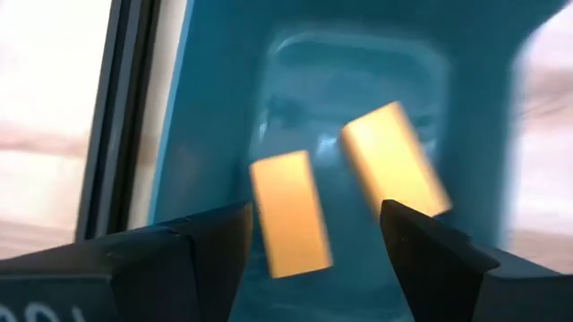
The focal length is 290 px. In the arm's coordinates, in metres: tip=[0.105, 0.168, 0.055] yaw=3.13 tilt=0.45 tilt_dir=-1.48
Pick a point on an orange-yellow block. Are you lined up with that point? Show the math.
Orange-yellow block: pixel (297, 247)
Spot straight below the gripper: (313, 209)
Error right in the picture ≈ -0.008 m
Error up in the picture ≈ -0.018 m
Picture right, in the arm's axes = (cos(yaw), sin(yaw)) = (cos(3.13), sin(3.13)) = (-1.000, 0.012)
Picture up, in the arm's axes = (-sin(yaw), cos(yaw)) = (-0.012, -1.000)
Move = error right × picture right + error up × picture up = -0.008 × (-1.000, 0.012) + (-0.018) × (-0.012, -1.000) = (0.008, 0.018) m
Goal = tip + move = (0.105, 0.168) + (0.008, 0.018) = (0.113, 0.186) m
Distance to move = √(0.008² + 0.018²) = 0.01970 m
Lined up (within 0.02 m)? 0.01970 < 0.02, so yes
